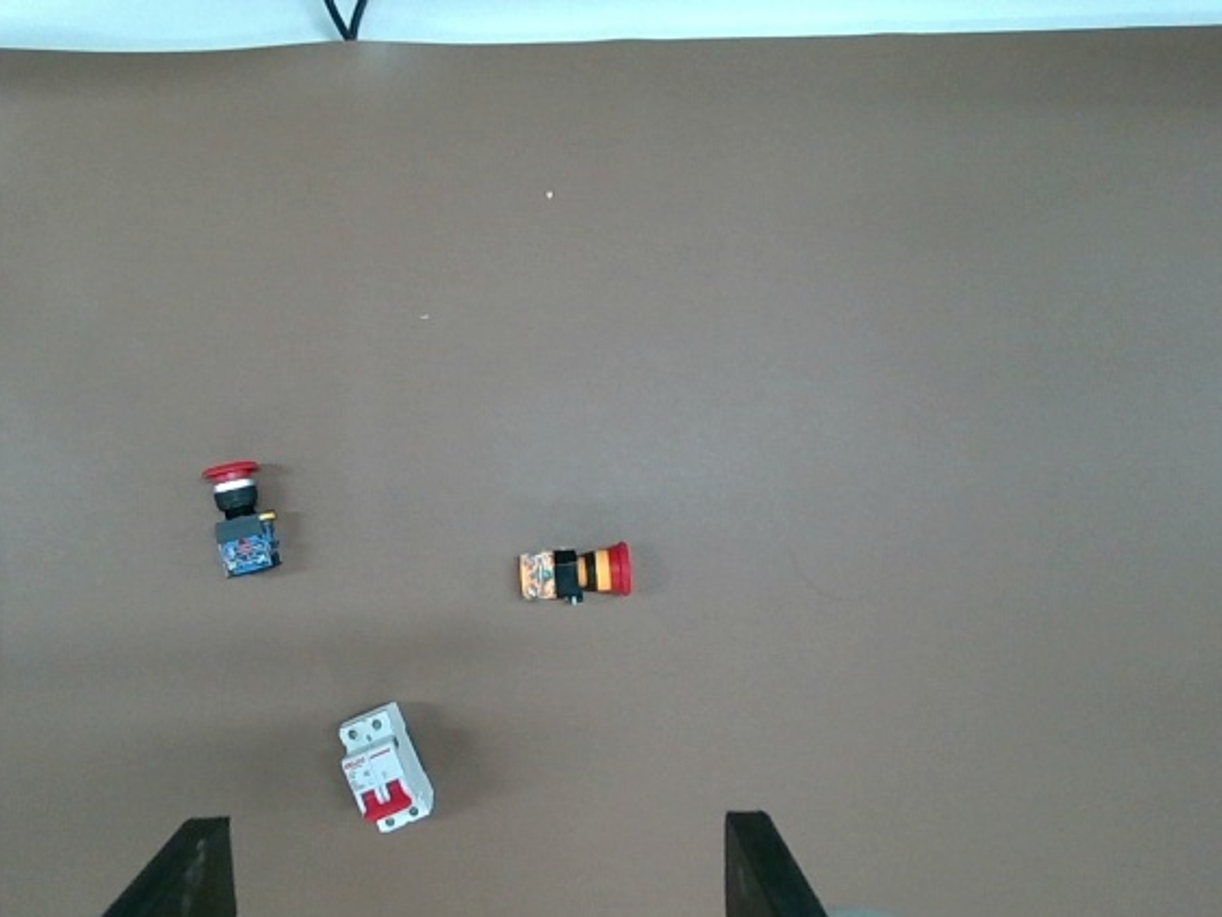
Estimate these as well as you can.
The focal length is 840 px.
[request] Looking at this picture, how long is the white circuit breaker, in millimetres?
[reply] 75 mm.
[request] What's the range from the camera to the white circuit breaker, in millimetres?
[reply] 544 mm.
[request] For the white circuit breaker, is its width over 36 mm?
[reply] Yes.
